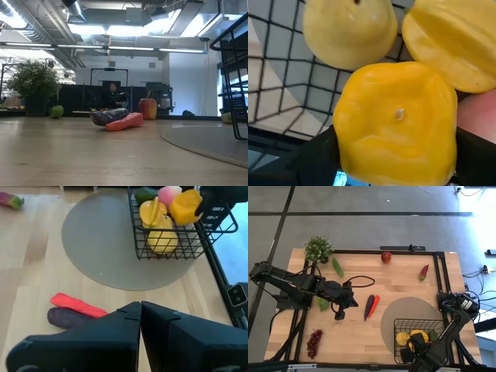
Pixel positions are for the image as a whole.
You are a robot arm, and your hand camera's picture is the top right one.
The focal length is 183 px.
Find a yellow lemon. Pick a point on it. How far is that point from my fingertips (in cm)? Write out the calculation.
Where the fingertips would meet: pixel (394, 133), depth ≈ 10.9 cm
Yellow lemon: pixel (349, 28), depth ≈ 11.6 cm
Ahead = object depth − fingertip depth = 11.6 − 10.9 = 0.7 cm
Right of the fingertips ≈ -2.7 cm
Down from the fingertips ≈ -6.6 cm
Distance = √(ahead² + right² + down²) = √(0.7² + (-2.7)² + (-6.6)²) = 7.2 cm
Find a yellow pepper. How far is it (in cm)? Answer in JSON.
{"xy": [394, 133], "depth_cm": 9.2}
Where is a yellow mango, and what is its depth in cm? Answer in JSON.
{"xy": [460, 42], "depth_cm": 13.6}
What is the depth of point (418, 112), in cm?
9.1
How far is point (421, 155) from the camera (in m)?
0.085
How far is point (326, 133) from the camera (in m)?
0.088
